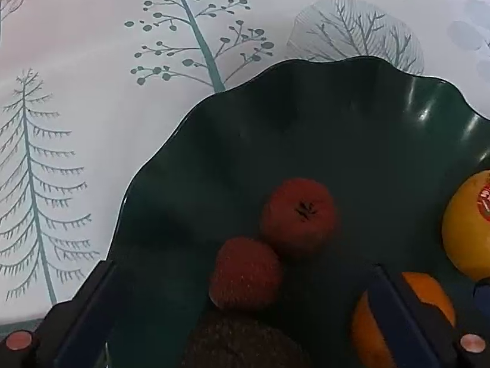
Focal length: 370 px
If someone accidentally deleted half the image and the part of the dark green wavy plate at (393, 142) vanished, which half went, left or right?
right

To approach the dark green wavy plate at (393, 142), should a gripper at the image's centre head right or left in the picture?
right

